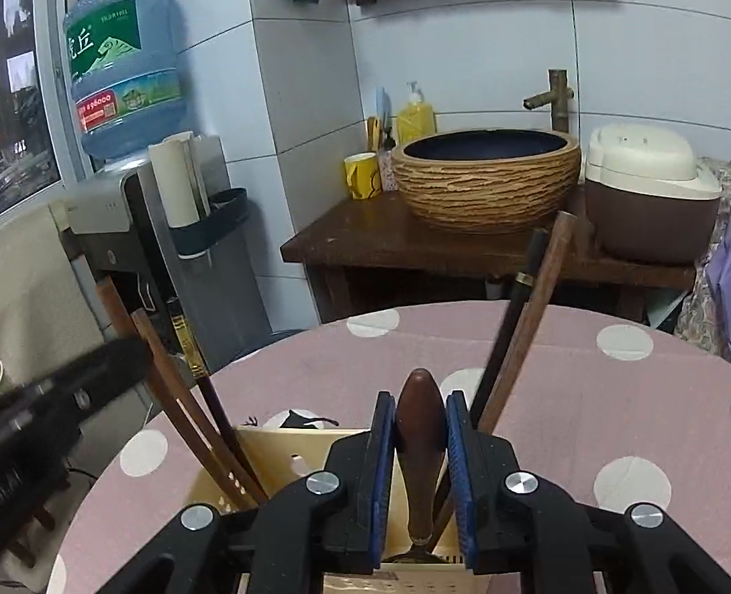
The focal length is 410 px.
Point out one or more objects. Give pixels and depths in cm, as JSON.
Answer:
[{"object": "handle-up spoon", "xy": [419, 437], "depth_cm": 11.2}]

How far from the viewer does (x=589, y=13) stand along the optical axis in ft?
2.278

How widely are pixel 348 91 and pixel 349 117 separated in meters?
0.076

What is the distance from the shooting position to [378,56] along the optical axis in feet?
3.233

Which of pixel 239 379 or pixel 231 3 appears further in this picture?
pixel 231 3

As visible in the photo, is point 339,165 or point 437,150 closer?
point 437,150

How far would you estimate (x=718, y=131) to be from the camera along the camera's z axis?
0.674 m

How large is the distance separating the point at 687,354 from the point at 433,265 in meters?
0.444

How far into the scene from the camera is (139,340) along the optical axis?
5.25 inches

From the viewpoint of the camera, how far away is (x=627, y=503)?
248mm

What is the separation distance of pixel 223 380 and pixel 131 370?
38.7 centimetres

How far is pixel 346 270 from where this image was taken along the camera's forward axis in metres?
0.845

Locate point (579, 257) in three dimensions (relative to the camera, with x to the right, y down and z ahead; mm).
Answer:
(338, -64, 591)

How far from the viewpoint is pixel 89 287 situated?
2.943 ft

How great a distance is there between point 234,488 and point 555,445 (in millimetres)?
270

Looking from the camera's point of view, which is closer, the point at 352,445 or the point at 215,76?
the point at 352,445

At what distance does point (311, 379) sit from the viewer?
0.467m

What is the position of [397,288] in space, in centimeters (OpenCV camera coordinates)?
(7.4, -2.0, 95.3)
